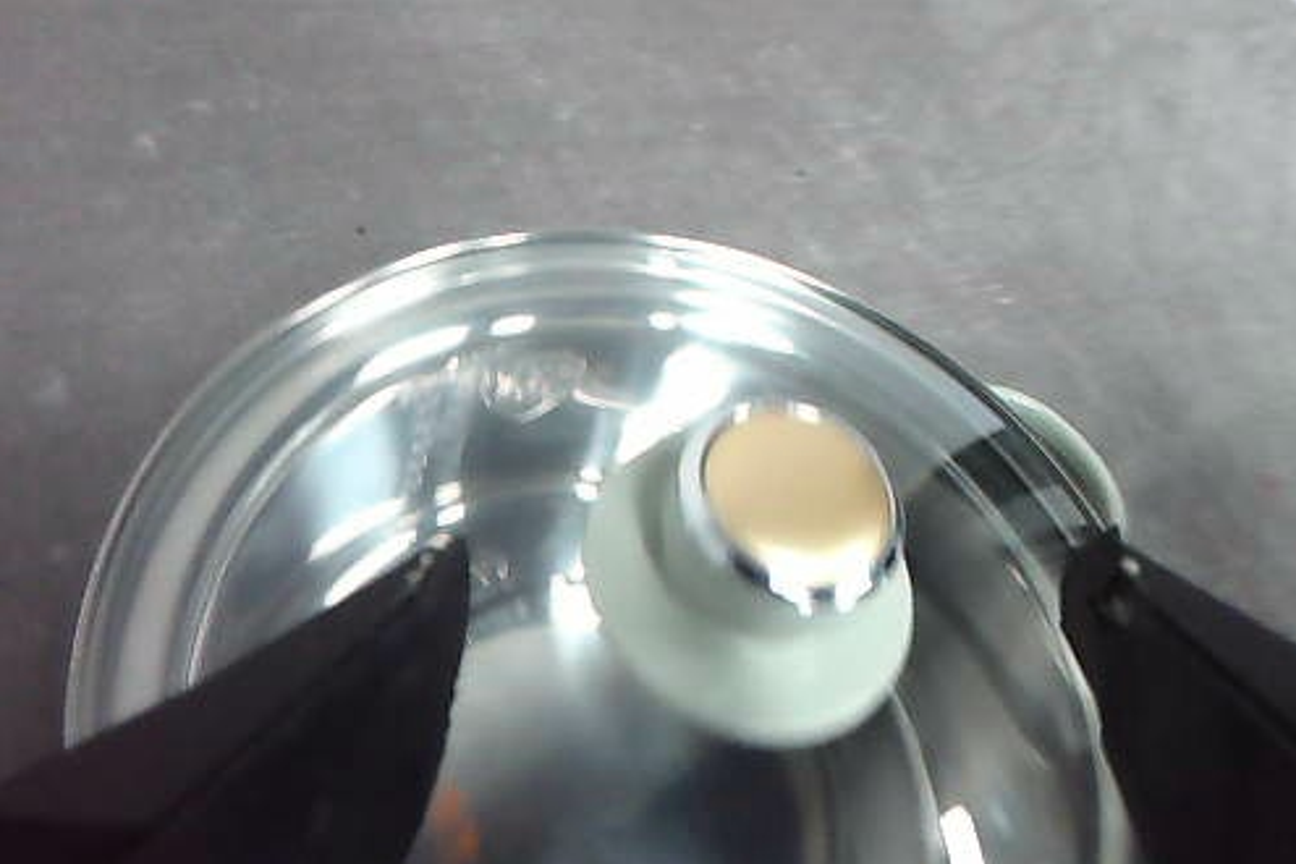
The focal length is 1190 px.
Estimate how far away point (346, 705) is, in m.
0.100
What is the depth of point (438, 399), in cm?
29.4
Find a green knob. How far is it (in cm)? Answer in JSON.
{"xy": [765, 553], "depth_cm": 21.4}
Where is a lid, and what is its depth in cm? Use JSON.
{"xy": [438, 514], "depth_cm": 30.5}
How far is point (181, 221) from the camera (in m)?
0.453
